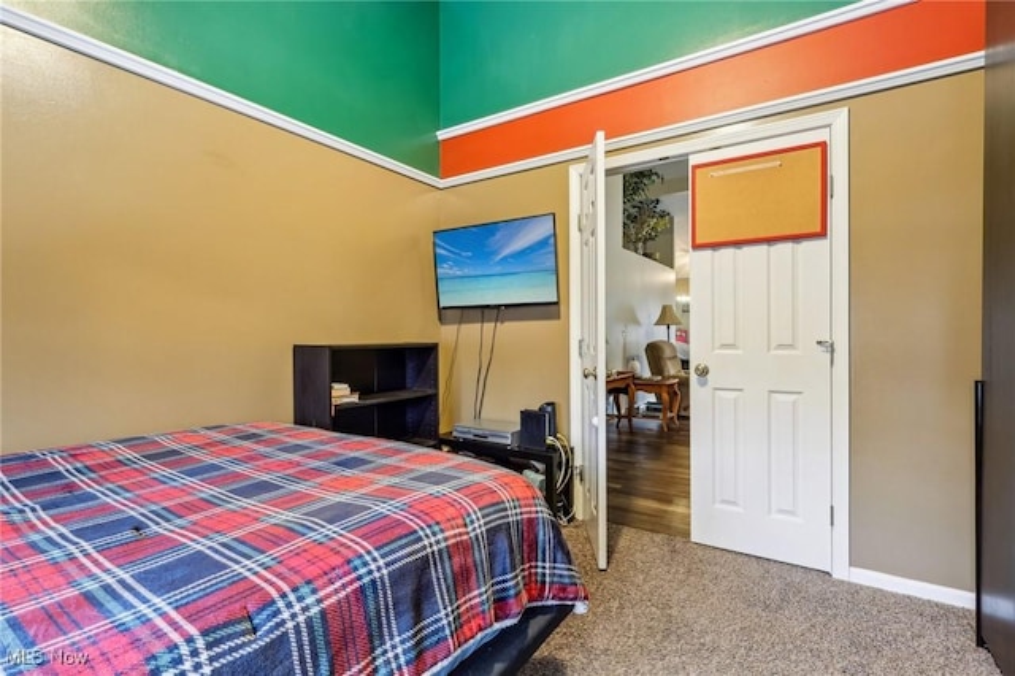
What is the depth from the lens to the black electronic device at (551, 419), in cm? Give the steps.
Opposite edges: (544, 402), (556, 434)
Actual span parallel to the image plane ≈ 20.6 cm
Apparent span = sqrt((556 - 544)^2 + (434 - 402)^2) = 34 px
Focal length ≈ 480 px
Depth = focal length * actual span / apparent span = 480 * 20.6 / 34 = 290.8 cm
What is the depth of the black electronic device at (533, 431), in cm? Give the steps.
Opposite edges: (533, 409), (533, 449)
Actual span parallel to the image plane ≈ 23.5 cm
Apparent span = 449 - 409 = 40 px
Depth = focal length * actual span / apparent span = 480 * 23.5 / 40 = 282.0 cm
